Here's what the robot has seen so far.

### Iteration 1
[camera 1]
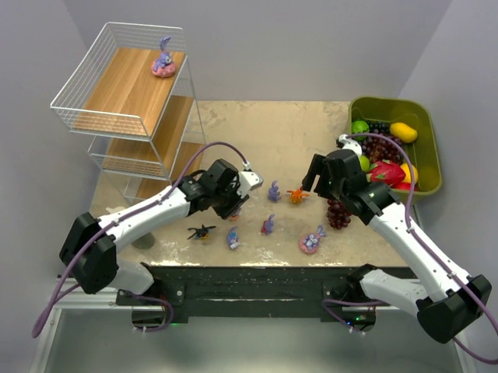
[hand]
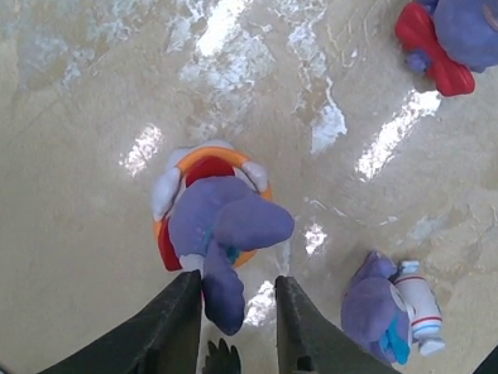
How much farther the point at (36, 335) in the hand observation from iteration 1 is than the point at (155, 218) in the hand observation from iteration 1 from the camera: 7.0 cm.

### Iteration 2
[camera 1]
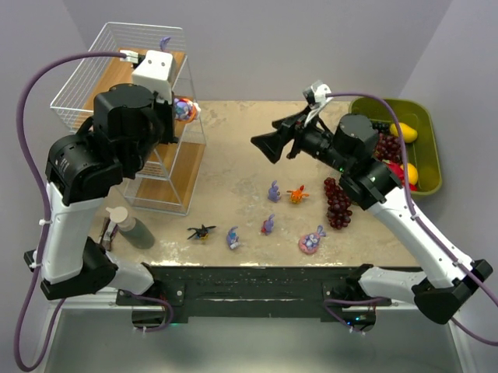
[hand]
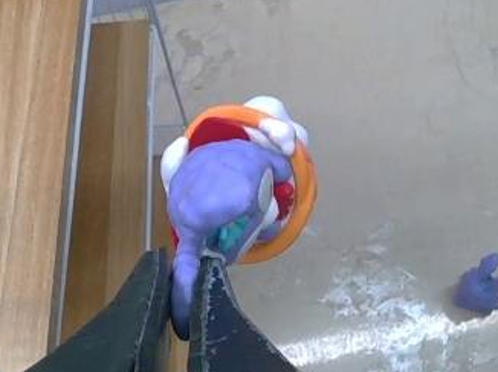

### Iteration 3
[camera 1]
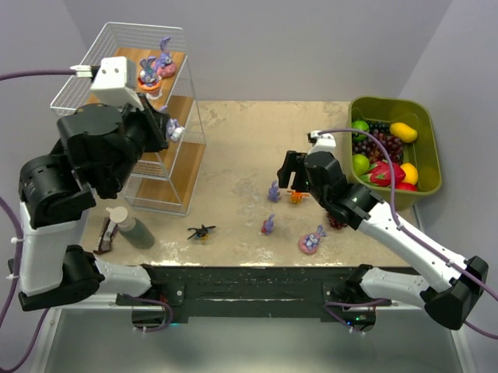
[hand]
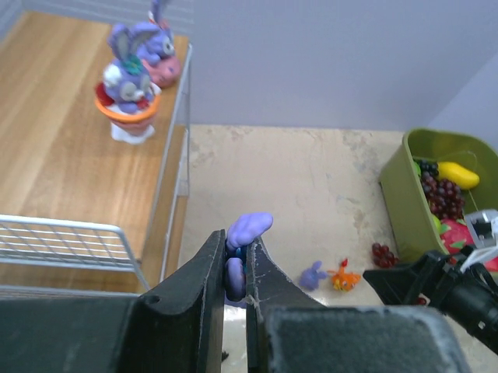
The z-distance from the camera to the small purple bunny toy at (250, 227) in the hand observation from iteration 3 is 12.7 cm.
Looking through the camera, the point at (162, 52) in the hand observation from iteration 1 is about 22.7 cm away.
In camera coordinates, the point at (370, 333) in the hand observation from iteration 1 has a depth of 17.6 cm.
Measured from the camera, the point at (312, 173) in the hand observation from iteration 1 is 23.5 cm away.
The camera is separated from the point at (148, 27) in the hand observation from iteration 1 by 22.4 cm.
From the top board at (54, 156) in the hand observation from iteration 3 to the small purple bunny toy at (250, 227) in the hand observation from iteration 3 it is 21.8 cm.
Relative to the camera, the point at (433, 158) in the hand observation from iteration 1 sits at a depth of 23.1 cm.
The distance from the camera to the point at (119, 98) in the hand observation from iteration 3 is 23.0 cm.
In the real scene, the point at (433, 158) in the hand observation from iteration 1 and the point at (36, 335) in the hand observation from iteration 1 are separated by 22.3 cm, point to point.
